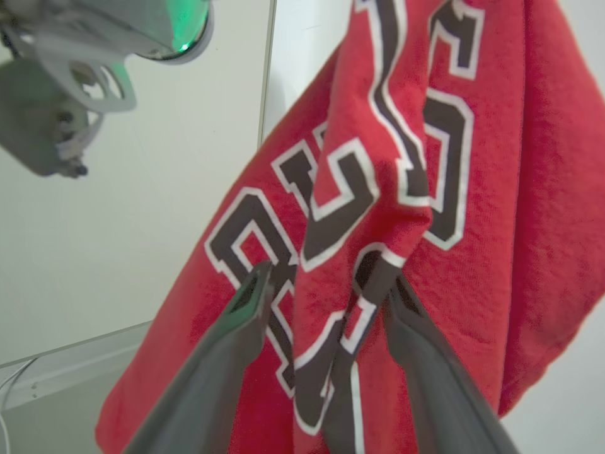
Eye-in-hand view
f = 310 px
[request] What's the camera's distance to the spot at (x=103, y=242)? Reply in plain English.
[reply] It's about 23.2 in away.
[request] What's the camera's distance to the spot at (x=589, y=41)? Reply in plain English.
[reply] It's about 15.9 in away.
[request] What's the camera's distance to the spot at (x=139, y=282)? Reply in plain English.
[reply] It's about 25.2 in away.
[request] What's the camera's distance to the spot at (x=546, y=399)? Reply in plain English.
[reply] It's about 19.1 in away.
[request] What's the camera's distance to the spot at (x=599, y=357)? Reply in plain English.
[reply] It's about 16.5 in away.
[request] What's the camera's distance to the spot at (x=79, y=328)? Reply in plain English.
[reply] It's about 23.6 in away.
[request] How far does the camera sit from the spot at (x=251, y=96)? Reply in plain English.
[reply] Looks like 26.1 in.
